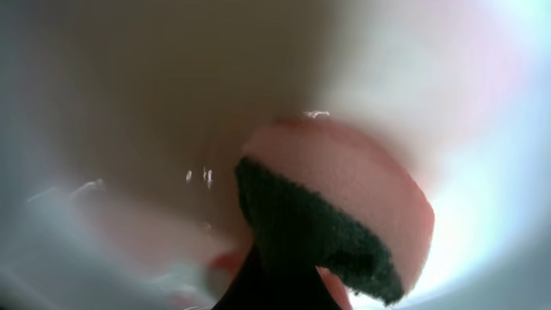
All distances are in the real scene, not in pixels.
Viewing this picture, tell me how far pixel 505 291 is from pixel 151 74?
0.16 meters

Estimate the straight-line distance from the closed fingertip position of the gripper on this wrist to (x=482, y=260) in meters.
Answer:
0.08

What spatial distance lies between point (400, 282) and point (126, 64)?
105 mm

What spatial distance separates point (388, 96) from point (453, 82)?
15 mm

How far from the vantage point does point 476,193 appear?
0.08 metres

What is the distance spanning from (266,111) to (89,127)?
0.04 m

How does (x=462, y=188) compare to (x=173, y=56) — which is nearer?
(x=173, y=56)

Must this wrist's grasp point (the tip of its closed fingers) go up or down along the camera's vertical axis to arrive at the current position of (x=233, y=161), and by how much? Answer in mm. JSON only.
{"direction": "up", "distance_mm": 32}

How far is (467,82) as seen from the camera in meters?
0.07

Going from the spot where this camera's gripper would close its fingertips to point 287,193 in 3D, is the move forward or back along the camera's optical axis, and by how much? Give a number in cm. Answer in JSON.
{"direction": "back", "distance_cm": 2.2}

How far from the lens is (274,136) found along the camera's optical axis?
73mm

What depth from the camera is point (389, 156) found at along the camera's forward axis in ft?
0.25

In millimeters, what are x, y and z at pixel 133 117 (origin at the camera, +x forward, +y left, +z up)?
(69, 35, 9)

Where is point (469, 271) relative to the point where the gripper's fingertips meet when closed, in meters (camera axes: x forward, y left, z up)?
(0.009, -0.073, -0.010)

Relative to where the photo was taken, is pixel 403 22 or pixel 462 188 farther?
pixel 462 188

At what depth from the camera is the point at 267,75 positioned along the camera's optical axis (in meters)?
0.07

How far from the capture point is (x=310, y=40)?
0.197 ft

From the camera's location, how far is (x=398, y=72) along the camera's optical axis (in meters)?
0.07

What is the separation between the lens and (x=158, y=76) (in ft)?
0.21

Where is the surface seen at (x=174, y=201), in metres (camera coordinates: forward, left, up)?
(0.086, 0.032, -0.014)

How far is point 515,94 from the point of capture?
0.228ft

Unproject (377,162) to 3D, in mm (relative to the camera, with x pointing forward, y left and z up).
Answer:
(76, -27, -2)

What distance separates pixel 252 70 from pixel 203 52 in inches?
0.45

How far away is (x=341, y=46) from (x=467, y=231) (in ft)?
0.25
